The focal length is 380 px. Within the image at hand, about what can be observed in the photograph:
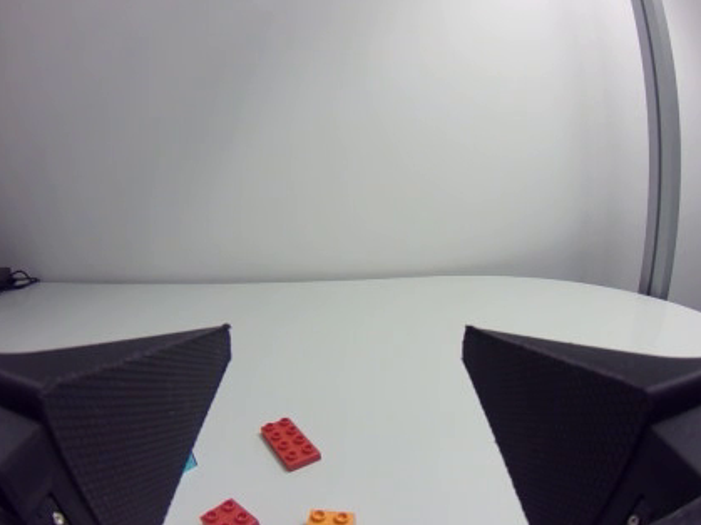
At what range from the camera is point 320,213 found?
0.788 metres

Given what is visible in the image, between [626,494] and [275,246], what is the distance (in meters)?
0.801

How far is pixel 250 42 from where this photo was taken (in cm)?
68.6

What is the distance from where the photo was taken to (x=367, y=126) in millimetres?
733

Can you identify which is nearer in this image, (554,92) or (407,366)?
(407,366)

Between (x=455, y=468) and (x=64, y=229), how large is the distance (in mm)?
1057

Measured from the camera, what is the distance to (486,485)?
255mm

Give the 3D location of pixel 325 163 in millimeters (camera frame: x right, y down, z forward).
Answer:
(-51, -202, 757)

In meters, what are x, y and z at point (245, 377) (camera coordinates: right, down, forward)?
(-0.129, 0.142, 0.443)

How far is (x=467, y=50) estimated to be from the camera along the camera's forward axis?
0.677 m

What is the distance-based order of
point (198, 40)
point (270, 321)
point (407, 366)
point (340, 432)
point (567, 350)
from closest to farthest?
point (567, 350), point (340, 432), point (407, 366), point (270, 321), point (198, 40)

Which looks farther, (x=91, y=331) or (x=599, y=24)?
(x=599, y=24)

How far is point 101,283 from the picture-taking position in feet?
2.836

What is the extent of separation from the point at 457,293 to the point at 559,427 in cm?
62.9

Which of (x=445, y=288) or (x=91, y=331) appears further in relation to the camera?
(x=445, y=288)

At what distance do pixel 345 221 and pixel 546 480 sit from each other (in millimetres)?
736

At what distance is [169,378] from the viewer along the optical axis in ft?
0.253

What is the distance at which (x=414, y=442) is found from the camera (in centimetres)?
31.9

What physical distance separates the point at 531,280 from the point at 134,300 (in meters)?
0.831

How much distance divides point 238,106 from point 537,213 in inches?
27.12

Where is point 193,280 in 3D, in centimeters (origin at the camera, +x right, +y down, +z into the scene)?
(-36.9, 4.5, 84.5)

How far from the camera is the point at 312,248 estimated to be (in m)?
0.811

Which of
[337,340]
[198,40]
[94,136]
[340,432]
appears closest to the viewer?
[340,432]
